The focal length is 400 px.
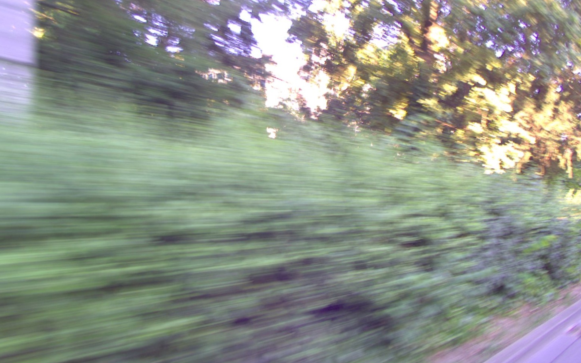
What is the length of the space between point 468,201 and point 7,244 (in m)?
4.10

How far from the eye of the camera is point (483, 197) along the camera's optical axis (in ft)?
15.1

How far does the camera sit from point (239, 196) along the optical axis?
241cm

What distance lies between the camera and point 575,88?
11.8 metres

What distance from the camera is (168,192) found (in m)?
2.04

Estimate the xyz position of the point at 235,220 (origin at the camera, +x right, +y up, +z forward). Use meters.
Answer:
(-0.31, -0.21, 2.24)

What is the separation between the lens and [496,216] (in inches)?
180

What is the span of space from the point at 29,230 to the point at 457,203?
3617mm

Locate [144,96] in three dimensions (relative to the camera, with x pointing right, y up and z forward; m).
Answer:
(-1.57, 0.88, 4.30)

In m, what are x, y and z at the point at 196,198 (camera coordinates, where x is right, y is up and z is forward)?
(-0.53, -0.10, 2.25)

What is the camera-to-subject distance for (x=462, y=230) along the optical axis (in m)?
4.18

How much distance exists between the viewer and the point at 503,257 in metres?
4.82

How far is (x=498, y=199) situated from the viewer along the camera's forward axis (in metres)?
4.66

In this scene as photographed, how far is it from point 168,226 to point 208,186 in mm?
342

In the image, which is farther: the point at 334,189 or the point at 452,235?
the point at 452,235

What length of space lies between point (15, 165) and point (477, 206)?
401 cm

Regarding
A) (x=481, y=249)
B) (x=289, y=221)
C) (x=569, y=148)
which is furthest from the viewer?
(x=569, y=148)

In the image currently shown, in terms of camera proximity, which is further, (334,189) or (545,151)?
(545,151)

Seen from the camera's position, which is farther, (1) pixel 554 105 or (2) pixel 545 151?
(2) pixel 545 151

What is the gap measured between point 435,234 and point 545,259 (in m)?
3.78

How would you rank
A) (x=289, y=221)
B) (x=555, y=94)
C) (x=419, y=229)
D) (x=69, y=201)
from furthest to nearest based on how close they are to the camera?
(x=555, y=94)
(x=419, y=229)
(x=289, y=221)
(x=69, y=201)

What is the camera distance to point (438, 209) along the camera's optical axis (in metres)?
3.83

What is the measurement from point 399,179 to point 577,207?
4.88 metres
